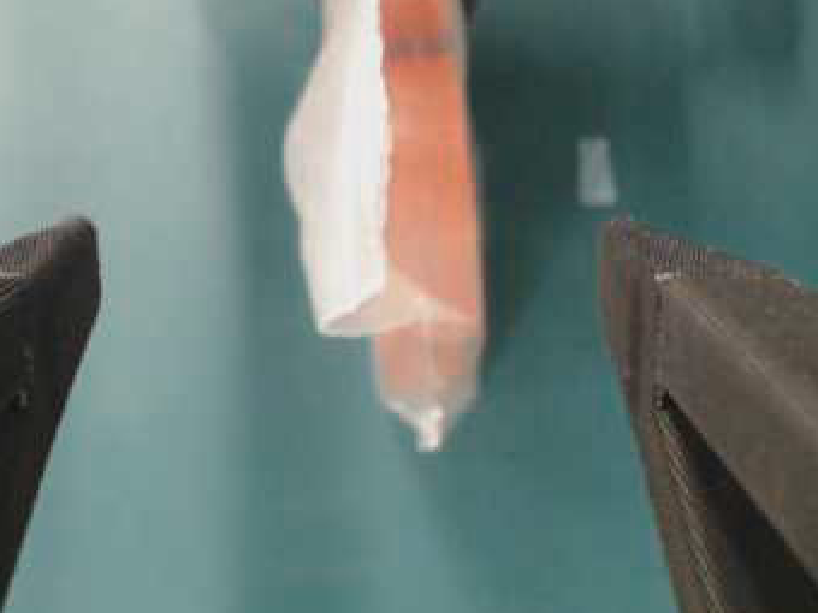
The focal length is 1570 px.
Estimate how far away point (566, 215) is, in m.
0.419
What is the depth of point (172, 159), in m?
0.430
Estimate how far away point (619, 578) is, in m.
0.391
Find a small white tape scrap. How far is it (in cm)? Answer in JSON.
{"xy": [593, 152], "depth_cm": 42.3}
